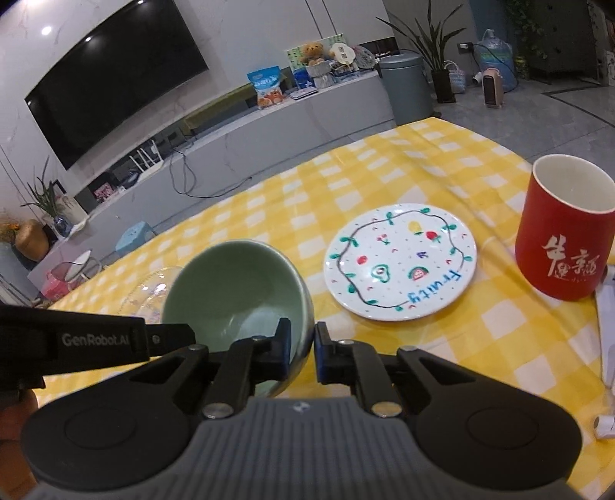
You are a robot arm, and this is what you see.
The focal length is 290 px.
Query: If I'm looking through this camera, how far away is point column 528, row 192? Round it.
Result: It's about 7 inches away.
Query: In terms of distance to the camera, which is greater: point column 441, row 72 or point column 386, row 277?
Result: Looks like point column 441, row 72.
Query: Point column 161, row 294 is how far from the camera? Round it.
Result: I'd say 15 inches.
Query: Range to point column 288, row 298? Round it.
Result: Depth: 7 inches.
